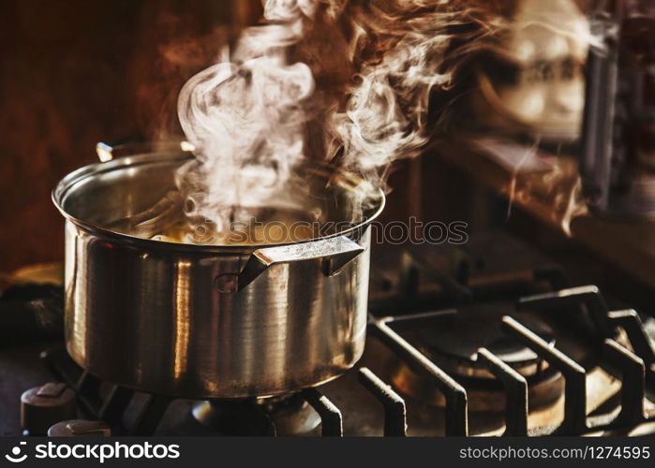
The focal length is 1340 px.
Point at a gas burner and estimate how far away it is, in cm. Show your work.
Location: (467, 365)
Endpoints: (394, 365), (560, 374)
Size in the image = √((560 - 394)² + (374 - 365)²) = 166 px
Actual size ≈ 13.3 cm
Distance from the camera = focal length · actual size / size in the image = 1340 · 13.3 / 166 = 107.4 cm
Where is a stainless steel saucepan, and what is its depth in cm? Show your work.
Location: (210, 288)
Endpoints: (66, 271), (364, 308)
Size in the image = √((364 - 66)² + (308 - 271)²) = 300 px
Actual size ≈ 20.6 cm
Distance from the camera = focal length · actual size / size in the image = 1340 · 20.6 / 300 = 92.0 cm
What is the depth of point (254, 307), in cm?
90.4
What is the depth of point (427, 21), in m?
1.340
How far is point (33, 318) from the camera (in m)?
1.105
